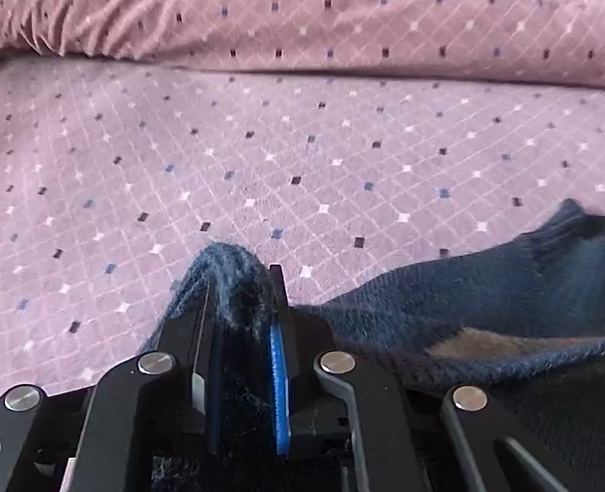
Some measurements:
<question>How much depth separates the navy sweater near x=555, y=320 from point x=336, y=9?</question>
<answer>around 15.3 cm</answer>
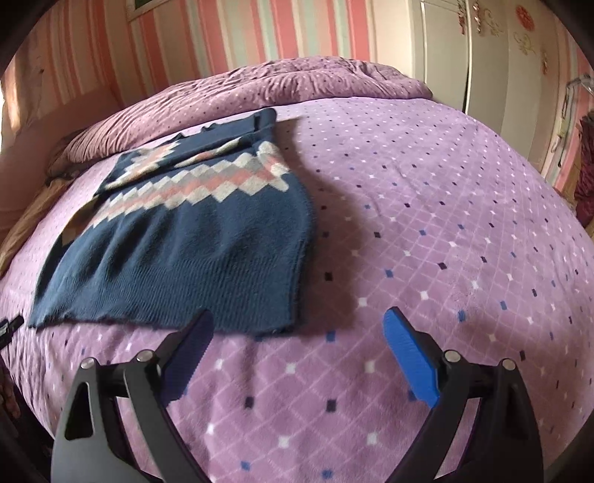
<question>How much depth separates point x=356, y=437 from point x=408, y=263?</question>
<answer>around 8.9 cm</answer>
